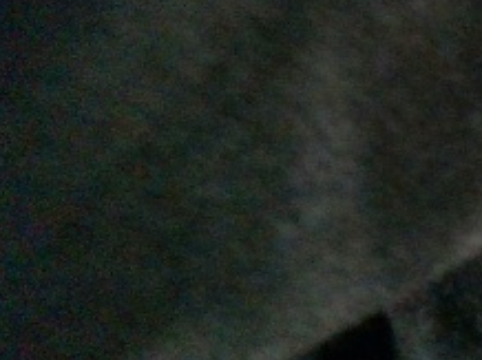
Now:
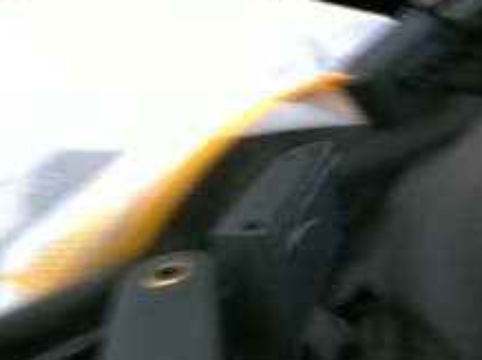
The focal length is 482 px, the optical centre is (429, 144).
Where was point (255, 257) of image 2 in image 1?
moved
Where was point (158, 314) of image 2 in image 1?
on the gripper
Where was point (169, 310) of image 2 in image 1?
on the gripper
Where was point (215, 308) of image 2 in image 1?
on the gripper
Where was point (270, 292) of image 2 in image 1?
moved
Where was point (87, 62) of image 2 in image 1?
out of view
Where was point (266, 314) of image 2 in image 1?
moved
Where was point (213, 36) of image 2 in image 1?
out of view
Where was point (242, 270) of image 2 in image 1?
on the gripper
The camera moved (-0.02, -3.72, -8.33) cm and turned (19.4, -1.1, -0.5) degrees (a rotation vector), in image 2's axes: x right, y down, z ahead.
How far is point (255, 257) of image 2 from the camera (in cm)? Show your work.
Same point in image 1: it moved, so can't triangulate
Estimated depth: about 7.0 cm
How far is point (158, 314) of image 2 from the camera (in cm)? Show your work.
Same point in image 1: it moves with the camera, so can't triangulate
Estimated depth: about 6.0 cm
